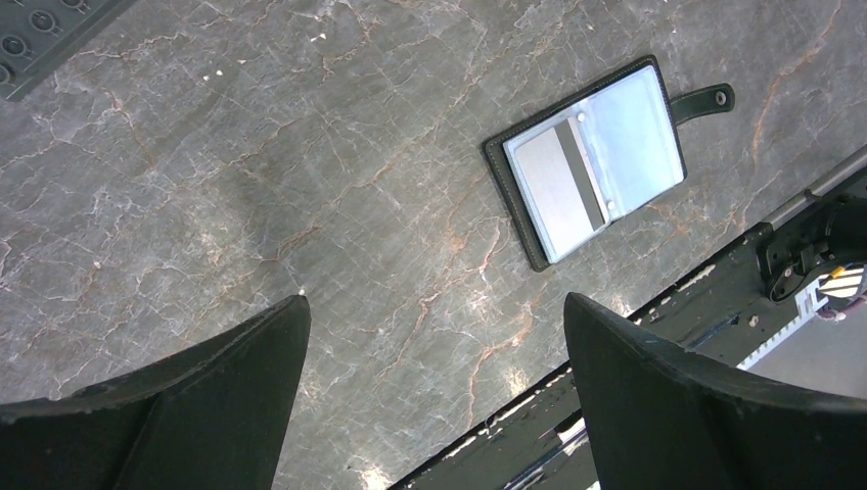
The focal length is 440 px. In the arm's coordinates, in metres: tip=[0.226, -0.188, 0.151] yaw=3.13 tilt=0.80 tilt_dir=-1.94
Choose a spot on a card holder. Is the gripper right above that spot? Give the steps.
Card holder: pixel (585, 160)
Going straight down, the gripper lands at: (362, 245)
Gap right in the picture ≈ 0.160 m
Gap up in the picture ≈ 0.054 m
Picture right, in the arm's axes = (cos(yaw), sin(yaw)) = (cos(3.13), sin(3.13)) = (-1.000, 0.012)
Picture up, in the arm's axes = (-sin(yaw), cos(yaw)) = (-0.012, -1.000)
Move = gap right * picture right + gap up * picture up = 0.160 * (-1.000, 0.012) + 0.054 * (-0.012, -1.000) = (-0.161, -0.052) m
Goal = tip + move = (0.226, -0.188) + (-0.161, -0.052) = (0.065, -0.240) m
Length of the move = sqrt((-0.161)^2 + (-0.052)^2) = 0.169 m
Lined up (within 0.02 m)? 0.169 >= 0.02, so no
